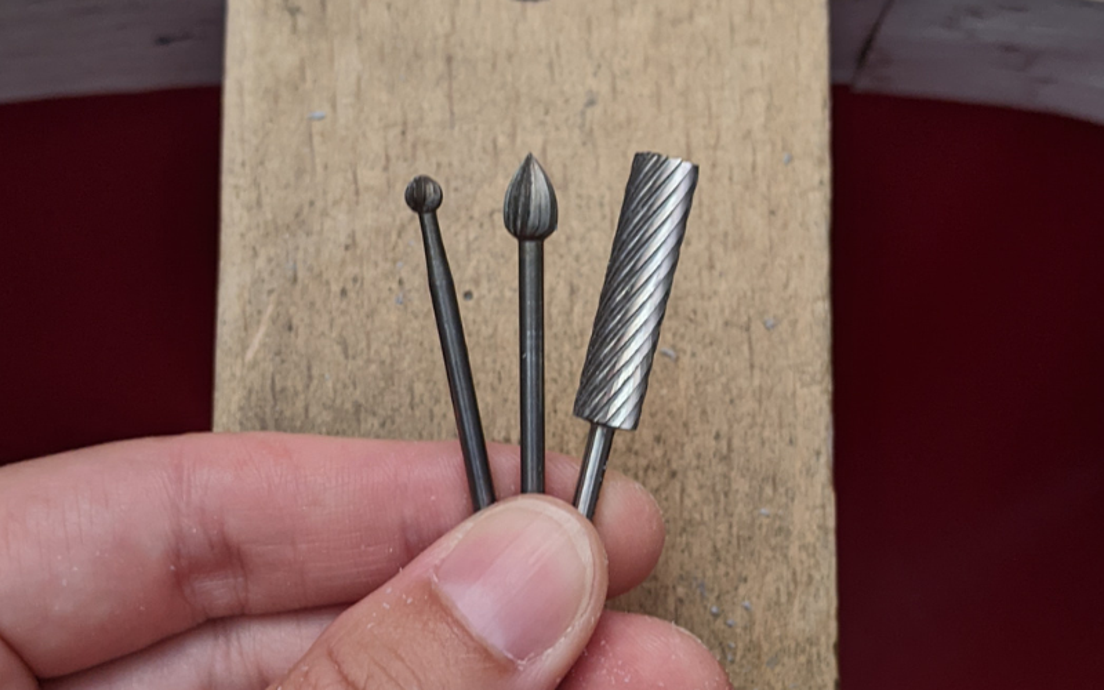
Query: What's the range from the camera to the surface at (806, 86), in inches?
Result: I'd estimate 5.6 inches.
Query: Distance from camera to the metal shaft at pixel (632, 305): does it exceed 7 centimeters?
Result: Yes.
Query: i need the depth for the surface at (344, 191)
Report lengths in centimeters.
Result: Roughly 14.1 centimeters from the viewpoint.
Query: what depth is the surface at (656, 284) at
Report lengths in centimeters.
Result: Roughly 11.4 centimeters from the viewpoint.
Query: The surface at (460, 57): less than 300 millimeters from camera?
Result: Yes.
